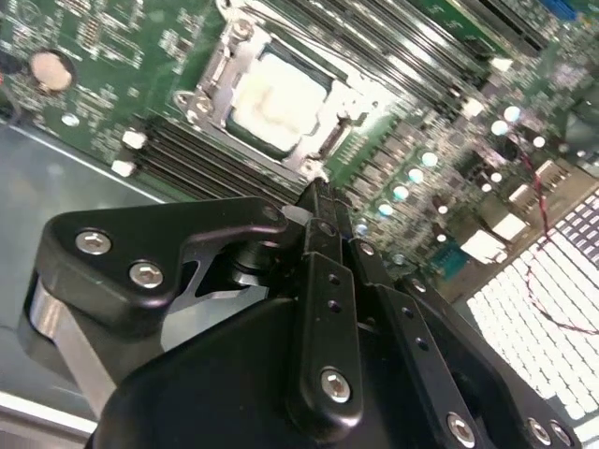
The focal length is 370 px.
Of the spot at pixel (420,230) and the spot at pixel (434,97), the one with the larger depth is the spot at pixel (420,230).
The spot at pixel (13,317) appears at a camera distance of 13.7 centimetres.
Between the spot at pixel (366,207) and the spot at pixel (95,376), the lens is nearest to the spot at pixel (95,376).
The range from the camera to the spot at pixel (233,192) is 23.9 centimetres.
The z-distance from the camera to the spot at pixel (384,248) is 26.1 centimetres.
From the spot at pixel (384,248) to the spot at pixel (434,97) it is 10.5 centimetres.
